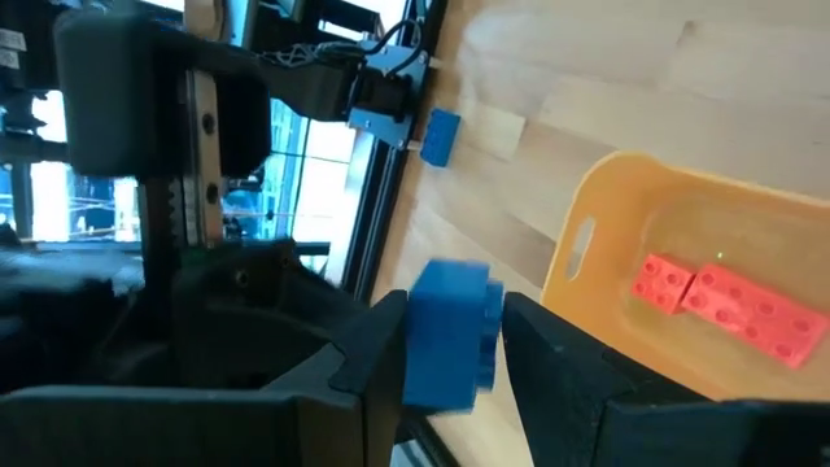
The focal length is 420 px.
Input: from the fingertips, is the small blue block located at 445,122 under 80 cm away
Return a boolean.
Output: True
